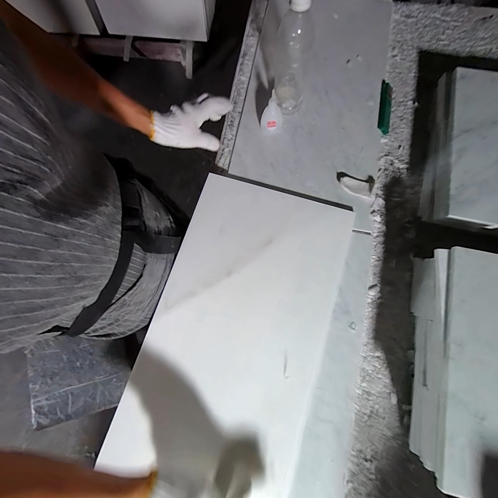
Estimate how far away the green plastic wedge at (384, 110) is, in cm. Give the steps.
Edges: (387, 82), (382, 135)
Real size ≈ 11.6 cm
Size in pixels = √((387 - 382)² + (135 - 82)²) = 53 px
Focal length ≈ 240 px
Distance from the camera = focal length × real size / size in pixels = 240 × 11.6 / 53 = 52.5 cm
